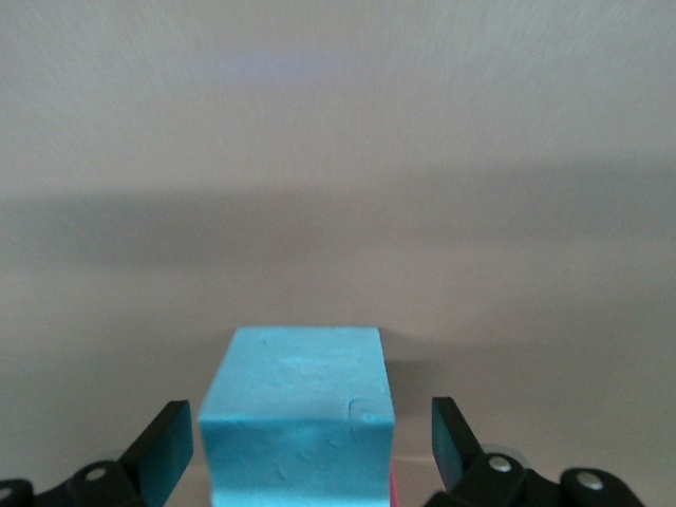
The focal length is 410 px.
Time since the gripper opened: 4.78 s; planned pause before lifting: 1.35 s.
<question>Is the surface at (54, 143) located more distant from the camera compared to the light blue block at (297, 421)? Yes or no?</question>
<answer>yes</answer>
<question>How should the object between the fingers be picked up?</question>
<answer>Centre it, then squeeze opposite sides evenly</answer>
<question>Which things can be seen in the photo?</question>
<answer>Light blue block, pink sliver, two black gripper fingers, plain pale surface</answer>
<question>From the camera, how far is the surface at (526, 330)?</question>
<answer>0.182 m</answer>
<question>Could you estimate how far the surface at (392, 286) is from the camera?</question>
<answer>0.177 m</answer>
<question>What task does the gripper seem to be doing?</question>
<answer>It seems to be lining up to grasp a light blue block.</answer>
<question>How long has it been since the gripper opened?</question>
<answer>4.78 s</answer>
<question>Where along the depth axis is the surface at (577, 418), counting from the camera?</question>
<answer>0.196 m</answer>
